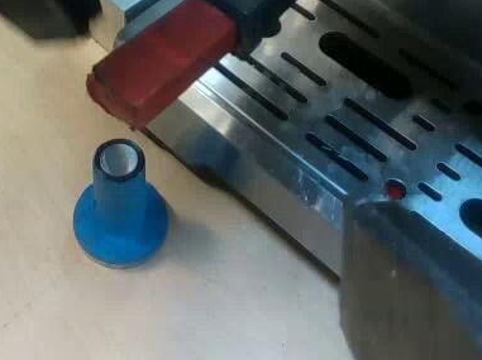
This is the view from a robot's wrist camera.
Reading the photo left to right like a line of English text, do you come to the tamper after or before the photo's centre?
(A) after
(B) before
Answer: B
If air were blown at the tamper from the outside inward toward the photo's middle, which way would the tamper be pushed, right or left?
(A) right
(B) left
Answer: A
